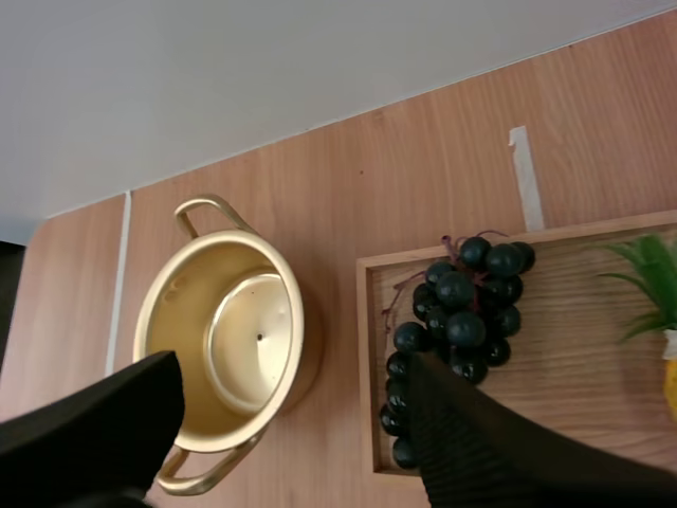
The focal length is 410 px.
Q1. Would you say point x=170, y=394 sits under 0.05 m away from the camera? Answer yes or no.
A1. no

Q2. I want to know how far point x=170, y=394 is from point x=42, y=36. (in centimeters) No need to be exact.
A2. 31 cm

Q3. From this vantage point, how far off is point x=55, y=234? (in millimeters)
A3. 579 mm

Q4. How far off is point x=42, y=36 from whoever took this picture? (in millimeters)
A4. 287 mm

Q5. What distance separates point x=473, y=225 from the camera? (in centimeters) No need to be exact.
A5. 31 cm

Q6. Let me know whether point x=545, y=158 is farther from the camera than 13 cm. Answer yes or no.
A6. yes

